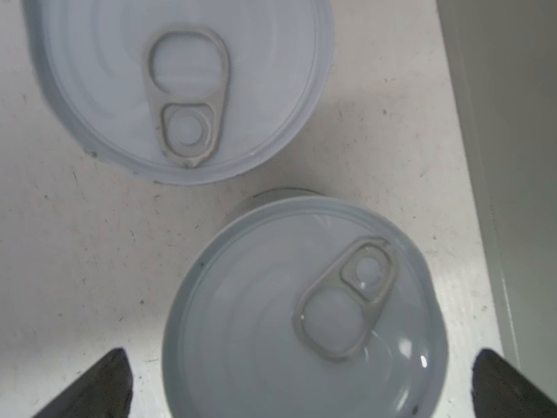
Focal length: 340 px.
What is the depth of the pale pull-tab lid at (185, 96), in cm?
8.6
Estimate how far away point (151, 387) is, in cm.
14.1
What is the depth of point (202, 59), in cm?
8.8
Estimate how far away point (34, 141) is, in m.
0.137
